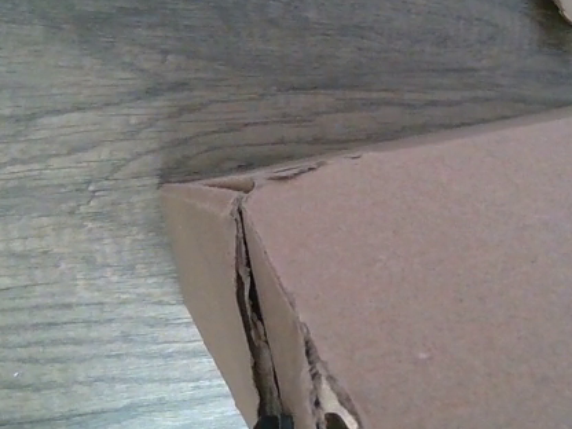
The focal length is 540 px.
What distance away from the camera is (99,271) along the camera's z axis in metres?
0.26

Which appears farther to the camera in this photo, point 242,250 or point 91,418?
point 91,418

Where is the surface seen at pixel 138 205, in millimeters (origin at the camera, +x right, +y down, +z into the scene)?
(-71, -4, 261)

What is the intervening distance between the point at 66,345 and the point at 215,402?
0.257ft

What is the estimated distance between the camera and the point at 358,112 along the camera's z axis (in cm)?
29.1

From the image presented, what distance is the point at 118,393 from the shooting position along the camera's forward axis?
10.19 inches

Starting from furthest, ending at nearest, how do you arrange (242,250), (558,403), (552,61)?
(552,61)
(242,250)
(558,403)

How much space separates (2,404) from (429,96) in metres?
0.27

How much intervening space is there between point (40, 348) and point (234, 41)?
6.85 inches

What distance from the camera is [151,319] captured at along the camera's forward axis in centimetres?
26.3

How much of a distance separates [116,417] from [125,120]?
0.14 metres

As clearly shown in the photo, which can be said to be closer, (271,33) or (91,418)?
(91,418)

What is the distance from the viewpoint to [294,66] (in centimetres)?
28.1

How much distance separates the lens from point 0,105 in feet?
0.80

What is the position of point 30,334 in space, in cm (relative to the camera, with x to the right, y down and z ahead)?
(-11.8, 5.6, 24.8)

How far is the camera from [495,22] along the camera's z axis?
0.32 meters

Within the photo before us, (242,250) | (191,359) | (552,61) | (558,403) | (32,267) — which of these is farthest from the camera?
(552,61)

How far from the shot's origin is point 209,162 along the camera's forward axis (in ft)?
0.89

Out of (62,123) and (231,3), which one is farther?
(231,3)

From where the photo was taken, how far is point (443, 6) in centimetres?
30.5

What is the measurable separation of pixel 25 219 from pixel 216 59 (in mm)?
117

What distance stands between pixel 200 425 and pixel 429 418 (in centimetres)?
23.5

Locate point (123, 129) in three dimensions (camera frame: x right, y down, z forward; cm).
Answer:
(-7.7, -4.0, 25.8)
